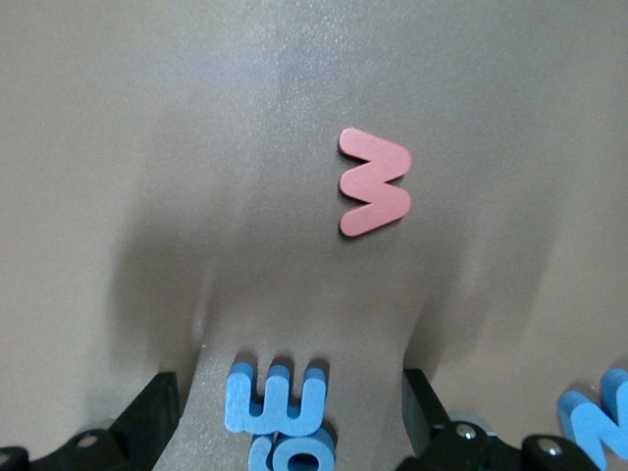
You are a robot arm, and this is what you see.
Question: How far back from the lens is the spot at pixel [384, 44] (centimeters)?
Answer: 12.9

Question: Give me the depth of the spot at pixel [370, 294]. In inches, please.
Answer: 5.6

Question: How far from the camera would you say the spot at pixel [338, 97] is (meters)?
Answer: 0.131

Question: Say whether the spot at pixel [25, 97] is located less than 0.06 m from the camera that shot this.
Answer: nope

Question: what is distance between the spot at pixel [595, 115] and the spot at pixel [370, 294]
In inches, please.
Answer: 4.0

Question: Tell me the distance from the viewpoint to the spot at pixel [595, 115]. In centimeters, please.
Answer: 13.4

